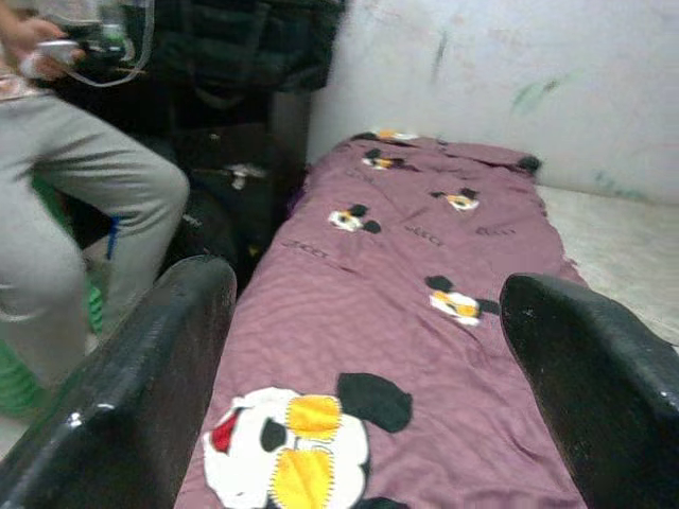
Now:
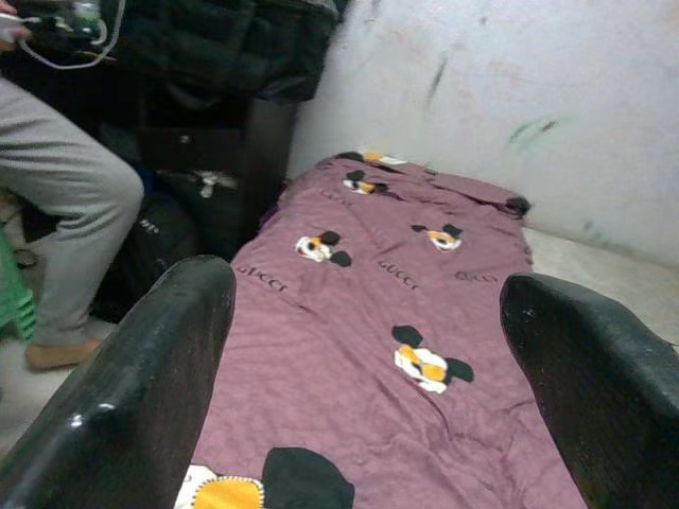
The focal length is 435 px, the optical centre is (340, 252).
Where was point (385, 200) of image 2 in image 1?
[403, 173]
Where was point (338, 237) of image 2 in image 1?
[366, 208]
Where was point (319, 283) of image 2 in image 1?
[356, 248]
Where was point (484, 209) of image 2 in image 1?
[496, 171]
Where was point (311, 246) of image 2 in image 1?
[342, 219]
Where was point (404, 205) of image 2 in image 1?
[422, 175]
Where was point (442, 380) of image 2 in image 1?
[475, 315]
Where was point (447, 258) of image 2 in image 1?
[467, 217]
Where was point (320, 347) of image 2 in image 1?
[366, 298]
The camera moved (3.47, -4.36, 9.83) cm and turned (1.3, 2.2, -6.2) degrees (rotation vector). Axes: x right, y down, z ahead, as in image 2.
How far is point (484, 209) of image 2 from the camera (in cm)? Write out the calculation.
In image 1: (496, 171)
Lens distortion: small
With the camera's turn undone = (496, 171) rotated by (-1.3, -2.2, 6.2) degrees = (484, 198)
Disparity in y = 198 − 209 = -11 px
Pixels from centre = 198 − 252 = -54 px
Depth = (focal length × move down − pixels from centre × move ahead) ÷ disparity = (435 × (-4.36) − (-54) × 9.83) ÷ (-11) = (-1896.6 − (-530.82)) ÷ (-11) = -1365.78 ÷ (-11) = 124.2 cm
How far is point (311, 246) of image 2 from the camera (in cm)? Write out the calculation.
In image 1: (342, 219)
Lens distortion: small
With the camera's turn undone = (342, 219) rotated by (-1.3, -2.2, 6.2) degrees = (328, 228)
Disparity in y = 228 − 246 = -18 px
Pixels from centre = 228 − 252 = -24 px
Depth = (focal length × move down − pixels from centre × move ahead) ÷ disparity = (435 × (-4.36) − (-24) × 9.83) ÷ (-18) = (-1896.6 − (-235.92)) ÷ (-18) = -1660.68 ÷ (-18) = 92.3 cm
